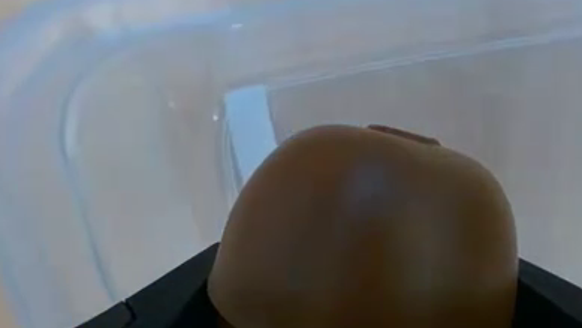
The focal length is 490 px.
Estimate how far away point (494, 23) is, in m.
0.128
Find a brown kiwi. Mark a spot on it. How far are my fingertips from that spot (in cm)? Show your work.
Where the fingertips would meet: pixel (336, 265), depth ≈ 11.0 cm
Brown kiwi: pixel (362, 273), depth ≈ 7.1 cm
Forward = object depth − fingertip depth = 7.1 − 11.0 = -3.9 cm
Right of the fingertips ≈ 0.0 cm
Down from the fingertips ≈ -0.5 cm
Straight-line distance = √(forward² + right² + down²) = √((-3.9)² + 0.0² + (-0.5)²) = 3.9 cm
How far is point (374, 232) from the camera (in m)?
0.072
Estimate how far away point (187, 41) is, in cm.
13.1
